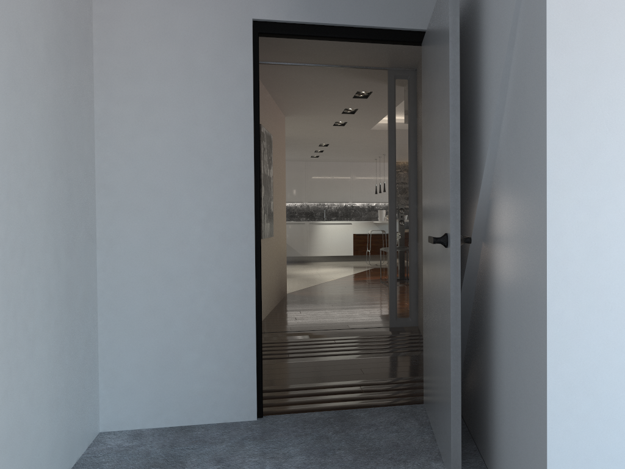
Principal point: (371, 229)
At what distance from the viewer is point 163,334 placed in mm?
2722

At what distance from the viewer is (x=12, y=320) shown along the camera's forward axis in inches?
69.7

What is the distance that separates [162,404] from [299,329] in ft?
8.02

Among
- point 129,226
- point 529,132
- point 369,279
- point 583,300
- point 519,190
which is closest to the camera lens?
point 583,300

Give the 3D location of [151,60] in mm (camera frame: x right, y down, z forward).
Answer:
(-1100, -846, 2688)

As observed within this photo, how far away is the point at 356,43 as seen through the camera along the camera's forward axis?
4433 mm

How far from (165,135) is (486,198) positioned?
163 cm

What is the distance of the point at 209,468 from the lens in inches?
89.7

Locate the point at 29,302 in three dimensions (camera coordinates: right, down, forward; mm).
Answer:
(-1209, 260, 1899)

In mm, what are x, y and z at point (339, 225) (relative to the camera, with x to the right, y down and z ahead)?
(-787, -87, 13249)

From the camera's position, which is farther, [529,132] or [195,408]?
[195,408]

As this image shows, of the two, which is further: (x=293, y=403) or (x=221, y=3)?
(x=293, y=403)

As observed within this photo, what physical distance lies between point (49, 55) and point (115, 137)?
61cm

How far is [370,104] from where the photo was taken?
680 cm

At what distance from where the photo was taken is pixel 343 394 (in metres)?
3.22

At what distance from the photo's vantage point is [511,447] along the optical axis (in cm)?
189

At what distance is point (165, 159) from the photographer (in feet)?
8.89

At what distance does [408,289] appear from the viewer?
5.25 metres

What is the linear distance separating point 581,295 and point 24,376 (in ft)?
6.06

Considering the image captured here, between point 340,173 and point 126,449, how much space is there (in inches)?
448

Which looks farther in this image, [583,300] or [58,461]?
[58,461]

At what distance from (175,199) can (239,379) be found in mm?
983

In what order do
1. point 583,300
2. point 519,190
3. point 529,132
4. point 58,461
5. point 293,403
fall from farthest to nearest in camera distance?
1. point 293,403
2. point 58,461
3. point 519,190
4. point 529,132
5. point 583,300
